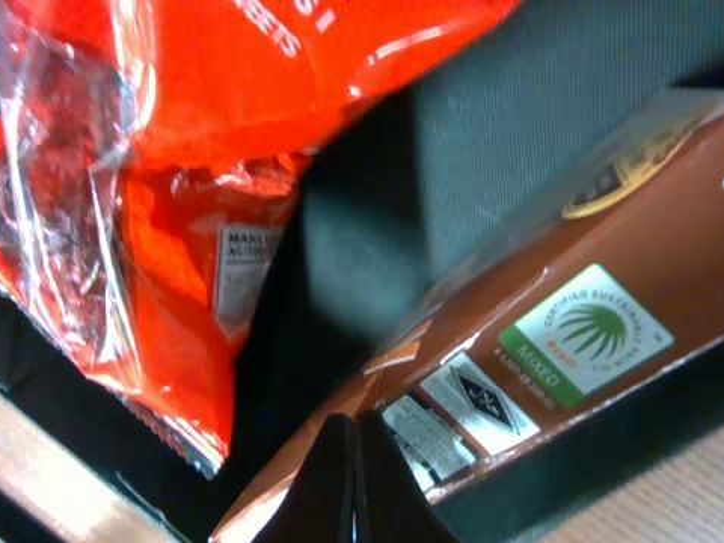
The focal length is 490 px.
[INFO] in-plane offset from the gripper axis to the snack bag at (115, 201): Left by 1.9 in, up by 1.6 in
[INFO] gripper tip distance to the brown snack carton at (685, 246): 2.6 in
